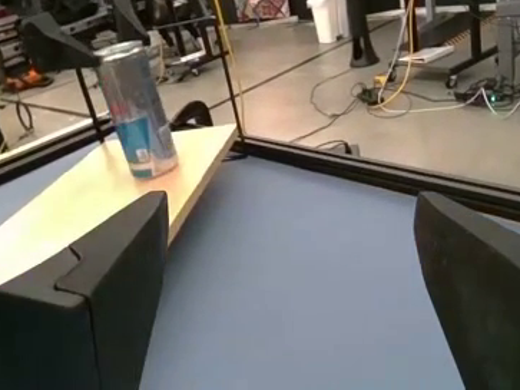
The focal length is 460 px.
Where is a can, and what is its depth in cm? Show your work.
Position in the image: (138, 109)
Opposite edges: (117, 45), (155, 177)
Span in the image = √((155 − 117)² + (177 − 45)²) = 137 px
Real span ≈ 14.0 cm
Depth = focal length × real span ÷ span in the image = 460 × 14.0 ÷ 137 = 47.0 cm
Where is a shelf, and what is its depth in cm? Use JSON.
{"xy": [76, 211], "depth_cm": 45.7}
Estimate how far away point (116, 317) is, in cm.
7.3
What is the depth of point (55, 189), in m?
0.525
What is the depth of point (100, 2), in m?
0.508
